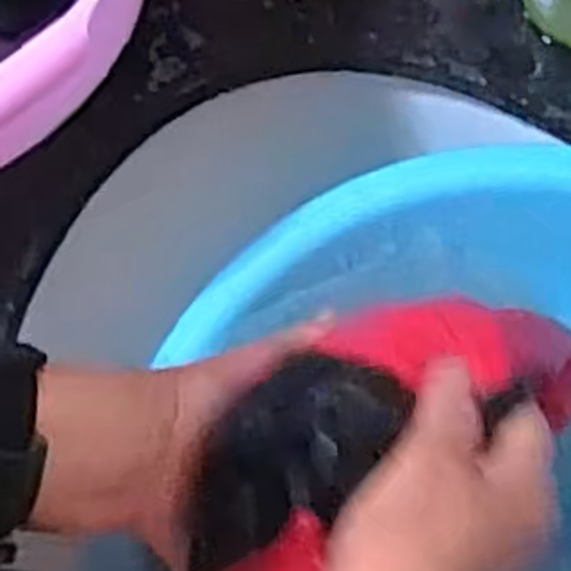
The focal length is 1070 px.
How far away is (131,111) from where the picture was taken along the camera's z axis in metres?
0.501

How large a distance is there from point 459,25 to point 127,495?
0.267 m

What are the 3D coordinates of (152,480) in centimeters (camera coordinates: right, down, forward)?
(-4.8, 7.2, 40.3)

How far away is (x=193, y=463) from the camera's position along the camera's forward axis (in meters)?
0.409

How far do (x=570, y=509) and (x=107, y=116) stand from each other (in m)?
0.289

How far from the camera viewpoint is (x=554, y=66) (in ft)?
1.628

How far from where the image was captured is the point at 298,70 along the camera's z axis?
1.683 ft

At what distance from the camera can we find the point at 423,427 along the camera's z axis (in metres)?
0.362

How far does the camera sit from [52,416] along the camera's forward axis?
372mm

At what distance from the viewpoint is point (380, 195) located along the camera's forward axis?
19.64 inches

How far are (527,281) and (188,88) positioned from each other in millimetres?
186

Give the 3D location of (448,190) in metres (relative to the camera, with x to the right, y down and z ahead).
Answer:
(0.076, -0.044, 0.491)

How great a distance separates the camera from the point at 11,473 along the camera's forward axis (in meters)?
0.367

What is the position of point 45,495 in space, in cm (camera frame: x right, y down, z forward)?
(-8.1, 7.2, 37.8)

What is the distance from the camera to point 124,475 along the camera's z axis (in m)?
0.396
